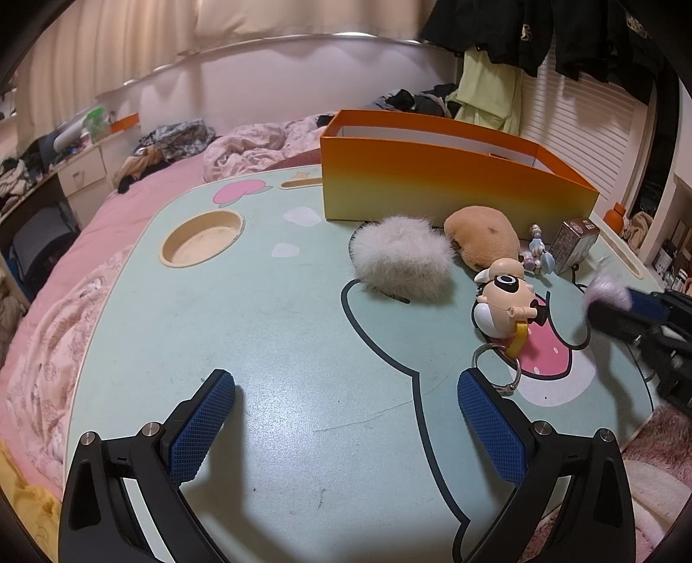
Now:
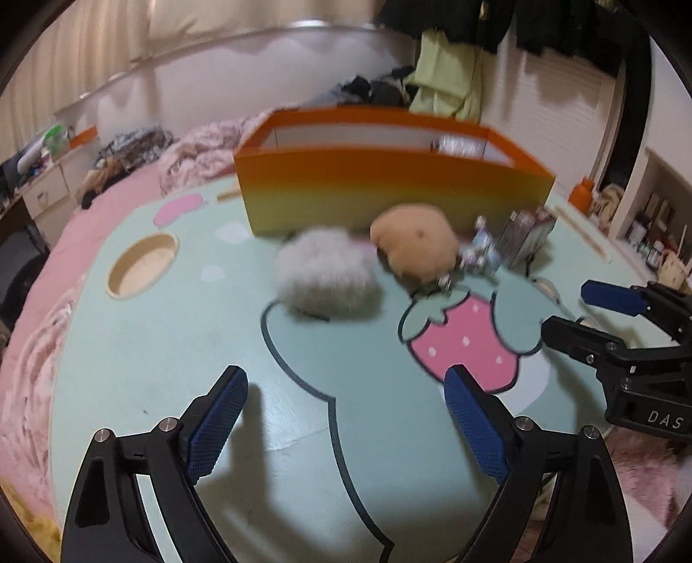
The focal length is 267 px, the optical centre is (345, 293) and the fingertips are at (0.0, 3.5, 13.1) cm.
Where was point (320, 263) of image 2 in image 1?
[406, 245]
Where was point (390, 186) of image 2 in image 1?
[456, 187]
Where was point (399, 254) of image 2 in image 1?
[474, 247]
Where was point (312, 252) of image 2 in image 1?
[397, 235]
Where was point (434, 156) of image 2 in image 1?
[497, 160]
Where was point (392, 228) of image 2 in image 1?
[468, 221]
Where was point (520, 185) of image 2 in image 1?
[570, 196]
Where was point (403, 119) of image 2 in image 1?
[461, 127]
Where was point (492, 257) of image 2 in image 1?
[548, 258]
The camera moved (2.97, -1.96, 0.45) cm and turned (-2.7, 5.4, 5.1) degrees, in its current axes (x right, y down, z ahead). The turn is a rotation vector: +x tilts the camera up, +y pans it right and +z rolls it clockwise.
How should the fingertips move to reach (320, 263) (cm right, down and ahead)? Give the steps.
Same point in image 1: (406, 245)
Lens distortion: small
Without the rotation = (406, 245) rotated by (2.7, -5.4, -5.1) degrees = (376, 229)
Shift in x = 376 - 320 = 56 px
Pixels from centre = 376 - 345 = 31 px
Depth = (focal length × move right - pixels from centre × move ahead) / shift = (267 × 2.97 - 31 × 0.45) / 56 = (792.99 - 13.95) / 56 = 779.04 / 56 = 13.9 cm
Right of the camera = (x - centre x) × depth / focal length = (320 - 345) × 13.9 / 267 = -1.3 cm
Down from the camera = (y - centre y) × depth / focal length = (263 - 293) × 13.9 / 267 = -1.6 cm
Offset = (right, down, depth) - fingertips = (-1.3, -1.6, 13.9) - (0.0, 3.5, 13.1) = (-1.3, -5.1, 0.8) cm
Would closing now pinch that exact spot? no
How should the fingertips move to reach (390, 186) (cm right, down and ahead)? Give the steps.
Same point in image 1: (456, 187)
Lens distortion: too large to triangulate
Depth ≈ 15.8 cm
Right of the camera ≈ 2.8 cm
Down from the camera ≈ -6.8 cm
Offset = (right, down, depth) - fingertips = (2.8, -6.8, 15.8) - (0.0, 3.5, 13.1) = (2.8, -10.3, 2.7) cm
Would closing now pinch that exact spot? no
